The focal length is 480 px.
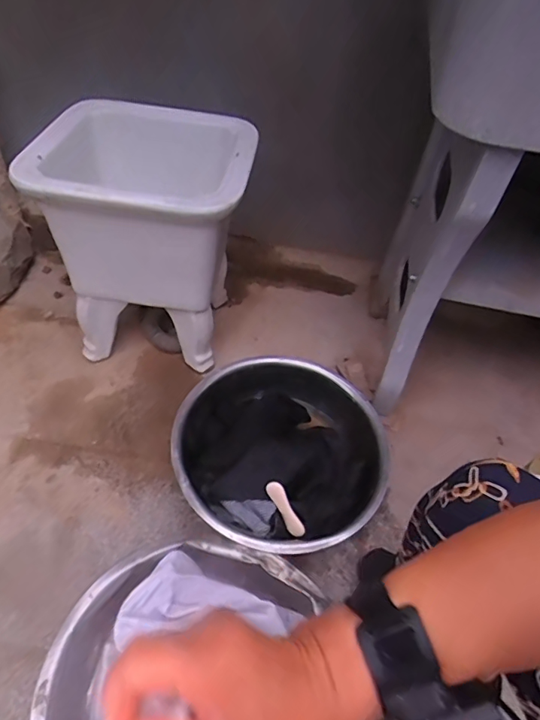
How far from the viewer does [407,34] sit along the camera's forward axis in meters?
0.773

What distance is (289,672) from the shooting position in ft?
0.796

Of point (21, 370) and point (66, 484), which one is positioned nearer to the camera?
point (66, 484)

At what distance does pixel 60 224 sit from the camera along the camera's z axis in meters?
0.706

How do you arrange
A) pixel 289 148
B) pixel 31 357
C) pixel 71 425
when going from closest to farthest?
pixel 71 425 < pixel 31 357 < pixel 289 148

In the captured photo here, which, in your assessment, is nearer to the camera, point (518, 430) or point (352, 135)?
point (518, 430)

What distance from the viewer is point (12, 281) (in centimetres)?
101.6

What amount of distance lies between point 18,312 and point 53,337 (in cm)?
11.3

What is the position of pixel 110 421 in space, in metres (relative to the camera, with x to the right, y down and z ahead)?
(-0.291, 0.112, 0.878)

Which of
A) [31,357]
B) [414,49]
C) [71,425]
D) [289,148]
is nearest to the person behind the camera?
[414,49]

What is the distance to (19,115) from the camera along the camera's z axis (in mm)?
1153

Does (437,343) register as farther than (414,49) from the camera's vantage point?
Yes

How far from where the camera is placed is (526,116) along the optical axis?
49.8 centimetres

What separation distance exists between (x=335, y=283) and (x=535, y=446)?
0.567 metres

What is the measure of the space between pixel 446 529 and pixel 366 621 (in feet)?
0.414

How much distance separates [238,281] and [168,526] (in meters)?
0.610

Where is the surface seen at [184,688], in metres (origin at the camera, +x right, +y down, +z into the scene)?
(-0.039, 0.152, 0.222)

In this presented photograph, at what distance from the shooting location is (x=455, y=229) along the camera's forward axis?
0.601m

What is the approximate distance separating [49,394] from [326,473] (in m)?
0.539

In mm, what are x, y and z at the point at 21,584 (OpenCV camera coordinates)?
(-358, 323, 692)

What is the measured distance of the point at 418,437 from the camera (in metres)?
0.885

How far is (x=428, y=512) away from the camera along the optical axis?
38.7 centimetres

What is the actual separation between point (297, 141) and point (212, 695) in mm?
1153
